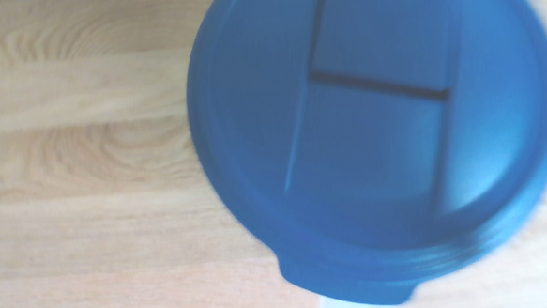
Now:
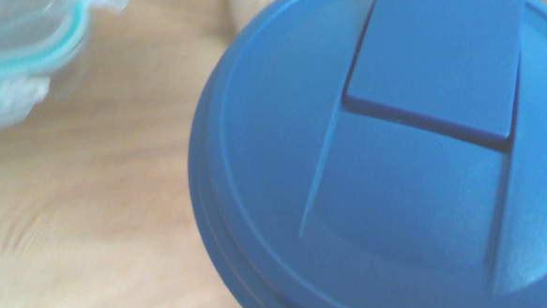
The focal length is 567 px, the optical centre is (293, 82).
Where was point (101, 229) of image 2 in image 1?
[135, 43]
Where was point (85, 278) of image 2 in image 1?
[127, 81]
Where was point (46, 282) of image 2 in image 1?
[96, 84]
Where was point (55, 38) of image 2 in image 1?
out of view
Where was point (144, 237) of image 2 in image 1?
[170, 49]
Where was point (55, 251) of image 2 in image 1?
[100, 60]
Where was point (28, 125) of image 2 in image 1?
out of view
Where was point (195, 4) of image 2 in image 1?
out of view
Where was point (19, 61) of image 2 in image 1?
out of view
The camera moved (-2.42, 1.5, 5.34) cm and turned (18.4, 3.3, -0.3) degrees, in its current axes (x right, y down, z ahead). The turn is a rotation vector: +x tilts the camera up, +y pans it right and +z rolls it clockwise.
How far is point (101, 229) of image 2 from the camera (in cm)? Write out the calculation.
Match in image 1: (135, 43)
Lens distortion: small
With the camera's turn undone = (135, 43) rotated by (-18.4, -3.3, 0.3) degrees = (93, 228)
Disparity in x = 93 − 101 = -8 px, too small to triangulate
Depth ≈ 35.4 cm
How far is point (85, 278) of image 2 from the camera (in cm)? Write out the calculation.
Match in image 1: (127, 81)
Lens distortion: small
With the camera's turn undone = (127, 81) rotated by (-18.4, -3.3, 0.3) degrees = (80, 270)
Disparity in y = 270 − 278 = -8 px, too small to triangulate
Depth ≈ 33.9 cm
